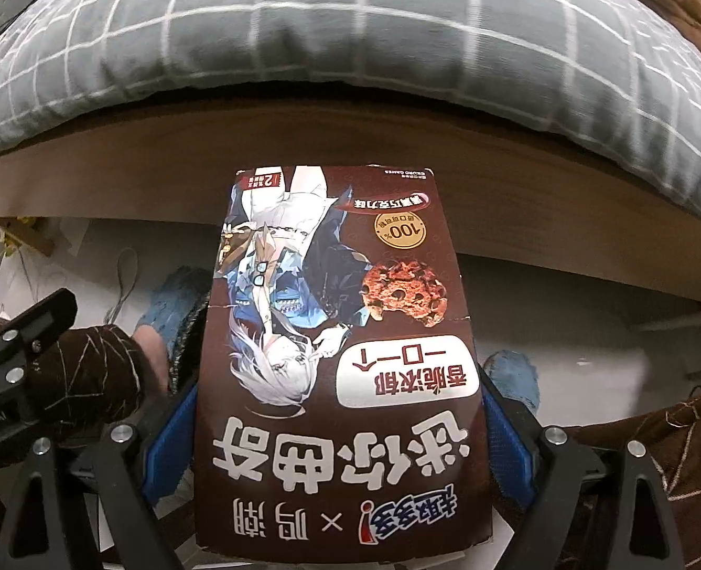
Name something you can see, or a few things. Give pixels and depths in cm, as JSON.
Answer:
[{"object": "brown cookie box", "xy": [339, 359], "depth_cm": 9.5}]

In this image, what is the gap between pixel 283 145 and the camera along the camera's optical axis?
23.2 cm

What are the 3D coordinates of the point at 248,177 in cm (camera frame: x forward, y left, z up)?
(12.7, 4.3, 4.5)

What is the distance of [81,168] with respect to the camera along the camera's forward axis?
0.256 metres

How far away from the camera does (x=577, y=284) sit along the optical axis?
0.578 m

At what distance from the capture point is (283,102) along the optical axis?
0.192 m

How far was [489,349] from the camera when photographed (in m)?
0.544

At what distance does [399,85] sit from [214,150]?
16.7 centimetres

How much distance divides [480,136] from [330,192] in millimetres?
136

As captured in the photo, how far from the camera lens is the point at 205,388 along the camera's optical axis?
0.290 feet

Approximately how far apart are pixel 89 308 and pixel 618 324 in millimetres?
1219

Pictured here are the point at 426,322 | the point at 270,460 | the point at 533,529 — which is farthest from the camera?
the point at 426,322

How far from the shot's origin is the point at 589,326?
0.551 meters

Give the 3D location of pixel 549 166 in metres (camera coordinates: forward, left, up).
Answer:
(0.205, -0.156, 0.091)

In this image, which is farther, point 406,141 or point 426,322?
point 406,141

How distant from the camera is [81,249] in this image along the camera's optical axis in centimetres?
62.0

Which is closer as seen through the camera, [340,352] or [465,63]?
[340,352]

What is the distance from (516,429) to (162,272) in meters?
0.682
